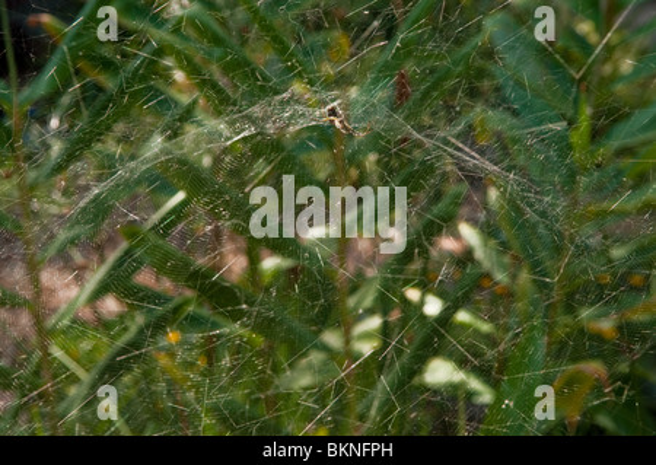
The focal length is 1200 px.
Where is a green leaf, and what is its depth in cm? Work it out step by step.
Pixel: (487, 252)
Edge pixels: (461, 222), (509, 283)
Size in the image = √((509 − 461)² + (283 − 222)²) = 78 px
Physical size ≈ 4.2 cm
Distance from the camera = focal length × physical size / size in the image = 1200 × 4.2 / 78 = 64.6 cm
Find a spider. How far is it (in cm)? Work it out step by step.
Pixel: (341, 121)
Edge pixels: (325, 110), (366, 134)
Size in the image = √((366 − 325)² + (134 − 110)²) = 48 px
Physical size ≈ 2.6 cm
Distance from the camera = focal length × physical size / size in the image = 1200 × 2.6 / 48 = 65.0 cm
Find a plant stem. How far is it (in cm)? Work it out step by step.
Pixel: (344, 289)
Edge pixels: (336, 129), (350, 432)
Size in the image = √((350 − 336)² + (432 − 129)²) = 303 px
Physical size ≈ 16.3 cm
Distance from the camera = focal length × physical size / size in the image = 1200 × 16.3 / 303 = 64.6 cm
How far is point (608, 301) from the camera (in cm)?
66.1
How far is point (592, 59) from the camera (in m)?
0.67
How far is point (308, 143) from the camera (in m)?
0.65
